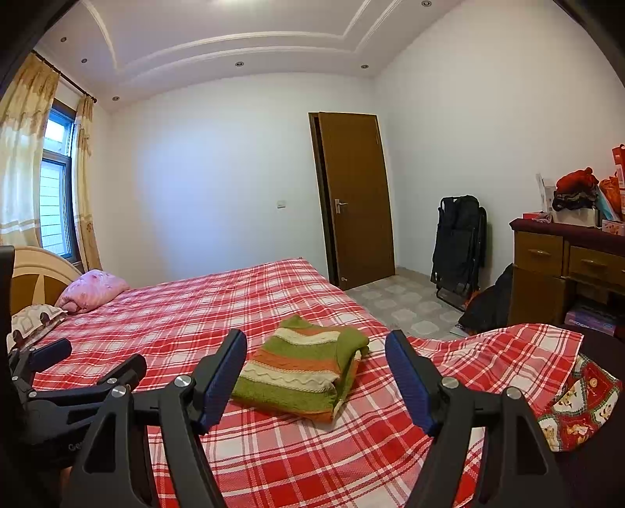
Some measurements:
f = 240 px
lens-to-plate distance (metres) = plate not visible
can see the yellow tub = no
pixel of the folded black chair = (461, 250)
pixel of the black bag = (488, 305)
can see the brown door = yes
